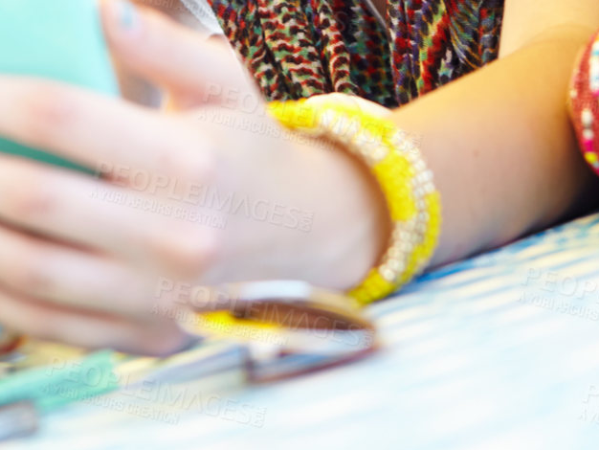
<question>What length does the yellow beaded bracelet at <388, 175> have (millimetres)?</question>
<answer>close to 80 mm</answer>
